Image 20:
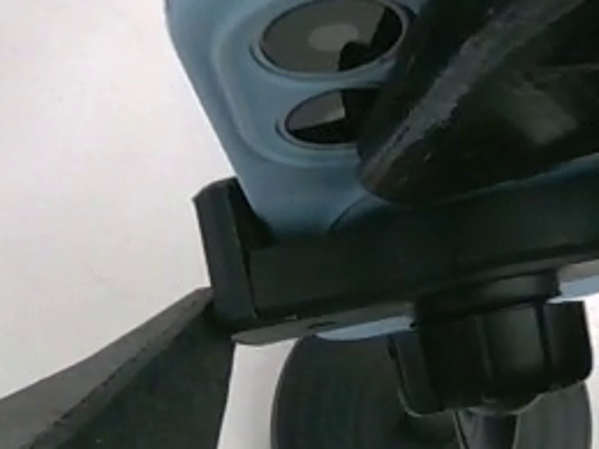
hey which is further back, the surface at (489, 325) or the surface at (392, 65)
the surface at (489, 325)
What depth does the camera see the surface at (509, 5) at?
0.073m
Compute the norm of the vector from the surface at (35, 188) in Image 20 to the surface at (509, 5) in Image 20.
0.318m
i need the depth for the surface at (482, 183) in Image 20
0.114m
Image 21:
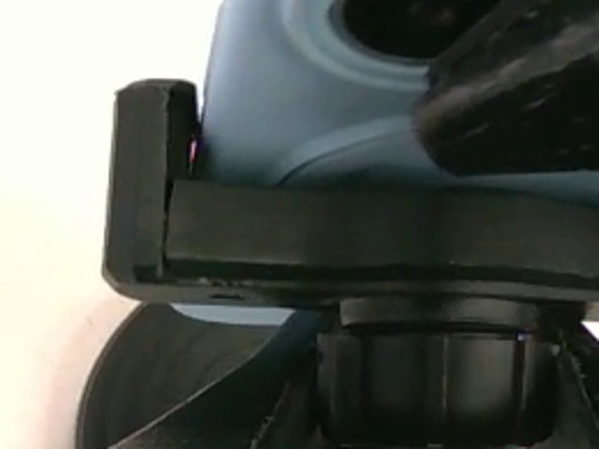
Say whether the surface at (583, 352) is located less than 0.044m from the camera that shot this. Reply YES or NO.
NO
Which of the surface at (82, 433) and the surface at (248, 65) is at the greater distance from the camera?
the surface at (82, 433)
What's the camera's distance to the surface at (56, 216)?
0.308m
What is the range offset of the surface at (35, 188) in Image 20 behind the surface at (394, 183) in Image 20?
0.255m
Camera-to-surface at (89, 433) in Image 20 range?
0.095m
